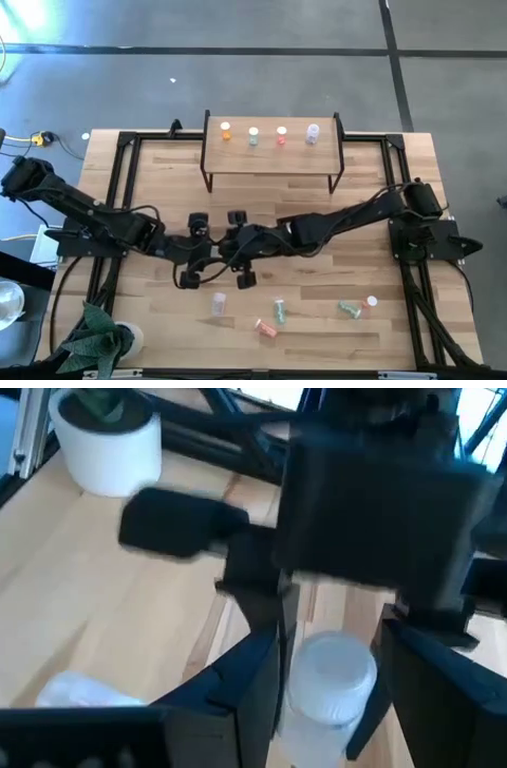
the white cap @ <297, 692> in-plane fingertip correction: left: 1.2 centimetres, down: 3.0 centimetres
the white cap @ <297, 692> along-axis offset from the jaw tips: 1.0 centimetres
